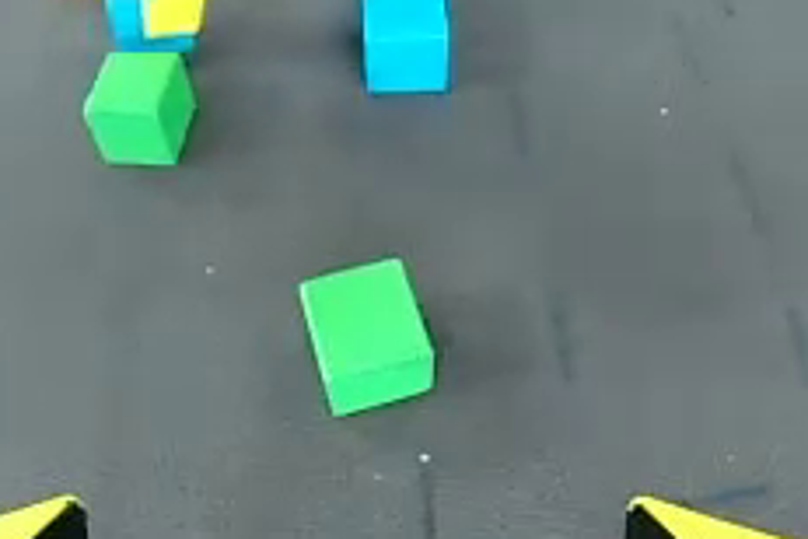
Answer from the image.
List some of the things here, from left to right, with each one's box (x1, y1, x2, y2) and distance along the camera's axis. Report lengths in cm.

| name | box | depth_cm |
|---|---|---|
| green cube | [84, 52, 196, 164] | 24.1 |
| green cube | [301, 259, 434, 416] | 19.3 |

